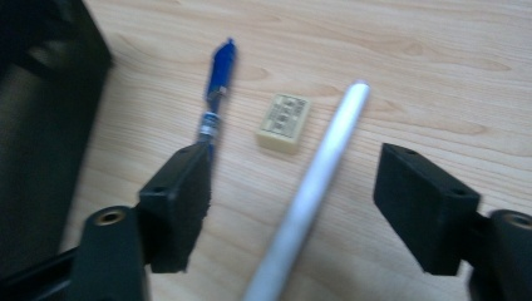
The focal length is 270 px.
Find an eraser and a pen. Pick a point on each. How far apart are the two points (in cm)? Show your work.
Eraser: at (284, 123), depth: about 14.9 cm
Pen: at (216, 88), depth: about 17.1 cm
Offset in the image plane: about 4.8 cm
Depth offset = 17.1 - 14.9 = 2.2 cm
Distance = sqrt(offset in the image plane^2 + depth offset^2) = sqrt(4.8^2 + 2.2^2) = 5.3 cm
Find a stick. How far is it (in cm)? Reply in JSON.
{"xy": [314, 188], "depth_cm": 13.0}
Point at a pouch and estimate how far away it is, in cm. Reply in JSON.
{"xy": [38, 126], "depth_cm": 12.1}
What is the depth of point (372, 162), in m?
0.147
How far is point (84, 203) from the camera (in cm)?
14.4
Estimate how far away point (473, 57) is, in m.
0.185
